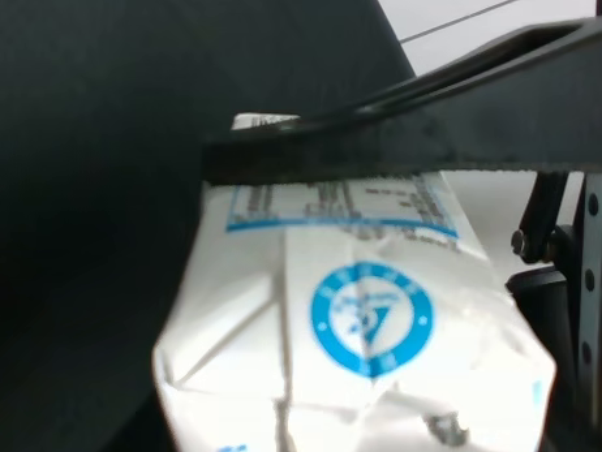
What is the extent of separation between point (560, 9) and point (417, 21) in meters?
0.17

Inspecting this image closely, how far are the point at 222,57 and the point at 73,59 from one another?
0.09 metres

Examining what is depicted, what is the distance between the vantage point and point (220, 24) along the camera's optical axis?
1.314 ft

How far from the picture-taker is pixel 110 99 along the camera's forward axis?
336mm

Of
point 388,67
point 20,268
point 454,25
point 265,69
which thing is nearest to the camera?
point 20,268

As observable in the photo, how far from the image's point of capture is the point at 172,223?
36.4 centimetres

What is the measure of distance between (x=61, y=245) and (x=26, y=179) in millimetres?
30

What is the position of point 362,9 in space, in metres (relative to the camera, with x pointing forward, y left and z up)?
(0.525, -0.041, 0.144)

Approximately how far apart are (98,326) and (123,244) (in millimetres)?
36

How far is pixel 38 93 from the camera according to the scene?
1.012 feet

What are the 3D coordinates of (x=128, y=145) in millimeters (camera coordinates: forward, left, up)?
(343, 75, 35)

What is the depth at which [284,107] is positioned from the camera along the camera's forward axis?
43.5 cm

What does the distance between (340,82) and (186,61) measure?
138 millimetres

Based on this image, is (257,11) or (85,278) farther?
(257,11)

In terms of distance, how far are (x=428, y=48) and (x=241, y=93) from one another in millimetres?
379

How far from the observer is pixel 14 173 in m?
0.30

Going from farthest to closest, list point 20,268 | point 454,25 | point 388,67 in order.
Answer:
1. point 454,25
2. point 388,67
3. point 20,268

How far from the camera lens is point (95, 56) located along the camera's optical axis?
0.33 m

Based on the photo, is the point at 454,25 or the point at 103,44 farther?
the point at 454,25

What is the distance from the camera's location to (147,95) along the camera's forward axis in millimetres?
354

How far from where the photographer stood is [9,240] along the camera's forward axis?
0.29m

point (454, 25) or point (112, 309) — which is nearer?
point (112, 309)

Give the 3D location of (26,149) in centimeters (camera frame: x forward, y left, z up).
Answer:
(30.2, 10.4, 2.9)
